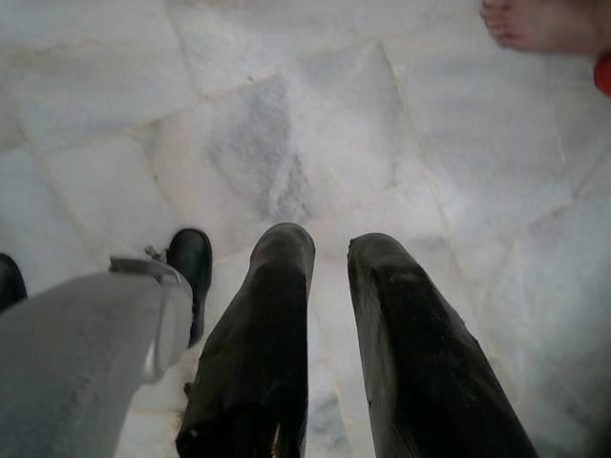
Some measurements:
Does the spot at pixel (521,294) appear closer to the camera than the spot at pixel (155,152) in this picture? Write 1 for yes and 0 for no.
0
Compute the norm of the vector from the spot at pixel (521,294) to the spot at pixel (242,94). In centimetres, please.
63.2
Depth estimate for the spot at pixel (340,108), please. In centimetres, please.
65.1
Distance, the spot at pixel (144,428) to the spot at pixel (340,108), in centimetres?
65.1
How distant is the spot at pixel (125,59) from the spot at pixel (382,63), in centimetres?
41.6
